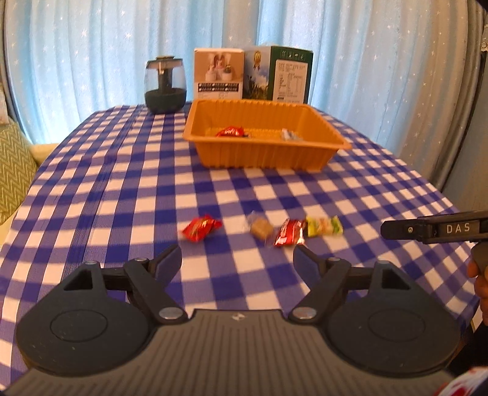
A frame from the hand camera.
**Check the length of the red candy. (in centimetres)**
Around 3.8 centimetres long.

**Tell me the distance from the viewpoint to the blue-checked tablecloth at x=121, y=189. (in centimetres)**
30.7 centimetres or so.

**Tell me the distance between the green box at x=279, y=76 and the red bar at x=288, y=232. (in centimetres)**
That's roughly 42.0 centimetres.

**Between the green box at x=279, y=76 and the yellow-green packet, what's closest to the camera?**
The yellow-green packet, I think.

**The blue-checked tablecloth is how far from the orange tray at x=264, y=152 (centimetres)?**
I'd say 22.5 centimetres.

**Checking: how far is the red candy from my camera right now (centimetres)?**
23.6 centimetres.

